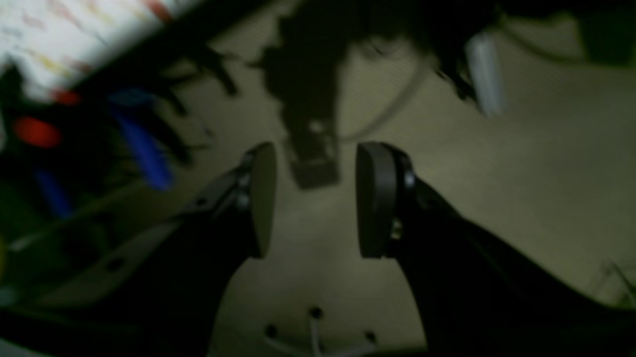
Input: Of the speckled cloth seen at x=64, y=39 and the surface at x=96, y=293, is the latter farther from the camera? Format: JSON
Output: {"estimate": false}
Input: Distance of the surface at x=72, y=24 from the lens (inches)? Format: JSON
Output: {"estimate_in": 6.8}
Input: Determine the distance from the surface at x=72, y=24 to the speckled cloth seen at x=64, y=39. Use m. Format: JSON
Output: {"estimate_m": 0.015}
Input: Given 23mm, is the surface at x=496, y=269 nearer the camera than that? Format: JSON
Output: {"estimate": false}
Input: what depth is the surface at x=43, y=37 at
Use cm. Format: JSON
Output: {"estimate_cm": 18.2}
